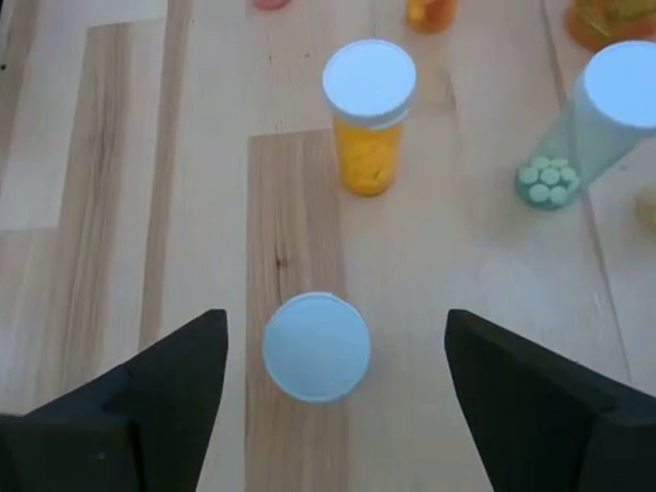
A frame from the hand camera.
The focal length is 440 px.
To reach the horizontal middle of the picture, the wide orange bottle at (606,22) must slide left.
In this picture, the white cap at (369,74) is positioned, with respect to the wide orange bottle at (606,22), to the left.
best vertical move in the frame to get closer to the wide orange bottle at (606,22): up
